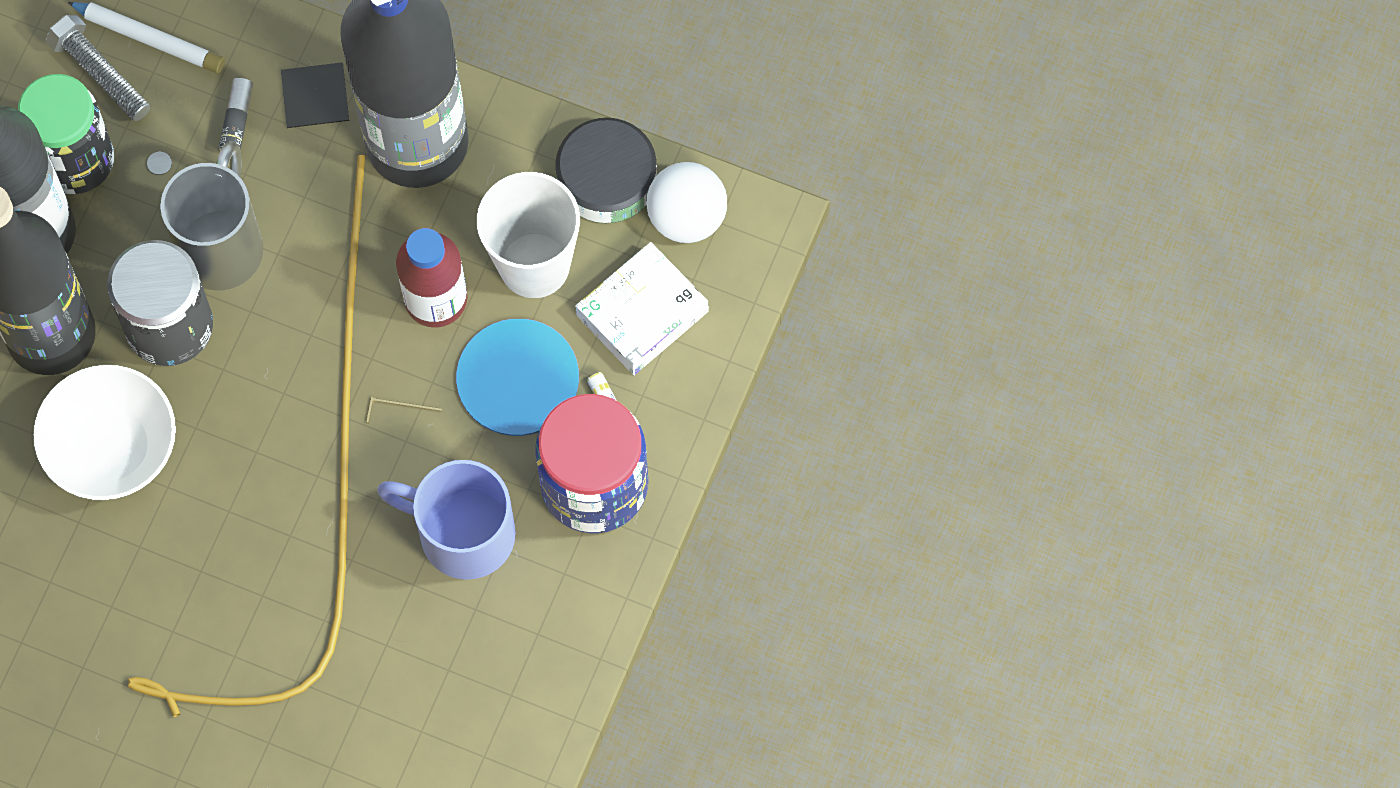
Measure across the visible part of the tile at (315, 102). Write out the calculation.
Physical span: about 5.2 cm
Edges: (311, 66), (318, 124)
Apparent span = sqrt((318 - 311)^2 + (124 - 66)^2) = 58 px
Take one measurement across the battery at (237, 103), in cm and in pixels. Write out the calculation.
Physical span: about 5.5 cm
Edges: (231, 140), (243, 78)
Apparent span = sqrt((243 - 231)^2 + (140 - 78)^2) = 63 px
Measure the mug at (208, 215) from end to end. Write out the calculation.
Physical span: about 11.2 cm
Edges: (196, 164), (226, 288)
Apparent span = sqrt((226 - 196)^2 + (288 - 164)^2) = 128 px
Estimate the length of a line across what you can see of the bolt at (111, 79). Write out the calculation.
Physical span: about 11.1 cm
Edges: (55, 23), (145, 113)
Apparent span = sqrt((145 - 55)^2 + (113 - 23)^2) = 127 px
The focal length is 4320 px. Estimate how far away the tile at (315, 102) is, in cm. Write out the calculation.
Distance = focal length * physical span / apparent span = 4320 * 5.2 / 58 = 387.3 cm
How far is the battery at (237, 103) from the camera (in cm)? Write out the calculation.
Distance = focal length * physical span / apparent span = 4320 * 5.5 / 63 = 377.1 cm
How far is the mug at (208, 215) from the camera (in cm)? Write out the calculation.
Distance = focal length * physical span / apparent span = 4320 * 11.2 / 128 = 378.0 cm
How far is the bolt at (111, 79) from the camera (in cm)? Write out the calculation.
Distance = focal length * physical span / apparent span = 4320 * 11.1 / 127 = 377.6 cm
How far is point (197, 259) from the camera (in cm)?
355.4
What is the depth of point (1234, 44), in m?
4.38
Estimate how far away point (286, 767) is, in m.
3.49
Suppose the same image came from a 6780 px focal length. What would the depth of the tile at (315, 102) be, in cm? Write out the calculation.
Distance = focal length * physical span / apparent span = 6780 * 5.2 / 58 = 607.9 cm
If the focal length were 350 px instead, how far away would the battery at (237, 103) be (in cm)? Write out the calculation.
Distance = focal length * physical span / apparent span = 350 * 5.5 / 63 = 30.6 cm
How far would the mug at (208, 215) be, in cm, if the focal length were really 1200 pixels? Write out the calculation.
Distance = focal length * physical span / apparent span = 1200 * 11.2 / 128 = 105.0 cm
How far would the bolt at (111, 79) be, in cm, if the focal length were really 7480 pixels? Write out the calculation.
Distance = focal length * physical span / apparent span = 7480 * 11.1 / 127 = 653.8 cm
